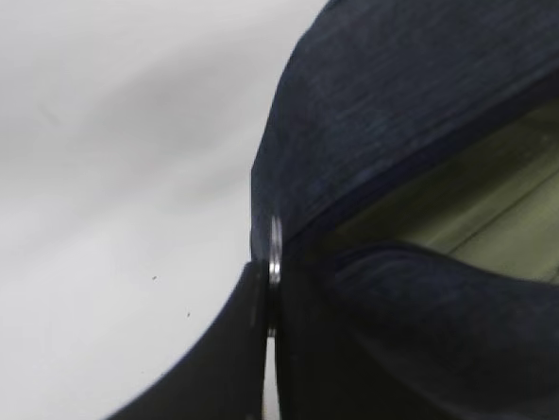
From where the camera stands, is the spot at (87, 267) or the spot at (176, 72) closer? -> The spot at (87, 267).
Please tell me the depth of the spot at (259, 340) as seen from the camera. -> 3.3 in.
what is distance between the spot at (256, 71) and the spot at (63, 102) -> 6.7 in.
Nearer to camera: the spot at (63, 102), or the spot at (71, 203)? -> The spot at (71, 203).
